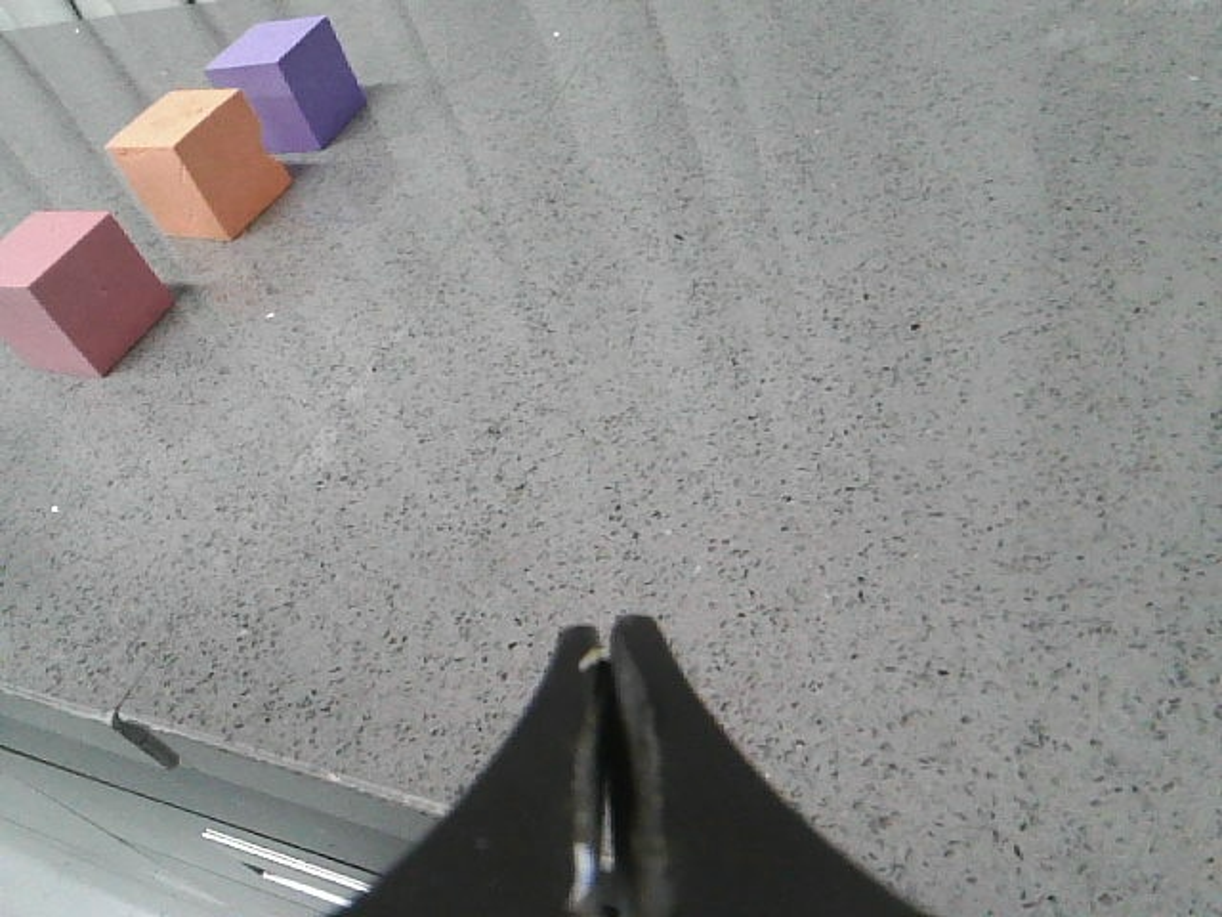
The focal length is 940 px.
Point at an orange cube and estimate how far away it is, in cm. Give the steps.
Location: (193, 157)
Edge pixels: (159, 101), (247, 226)
Apparent size = sqrt((247 - 159)**2 + (226 - 101)**2) = 153 px
True size ~ 8.4 cm
Depth = focal length * true size / apparent size = 940 * 8.4 / 153 = 51.6 cm
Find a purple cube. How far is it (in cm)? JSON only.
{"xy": [291, 67], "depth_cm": 57.2}
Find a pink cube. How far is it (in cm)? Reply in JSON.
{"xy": [83, 297], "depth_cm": 46.6}
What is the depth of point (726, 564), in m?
0.306
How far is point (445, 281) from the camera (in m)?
0.462
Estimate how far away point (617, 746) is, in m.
0.093
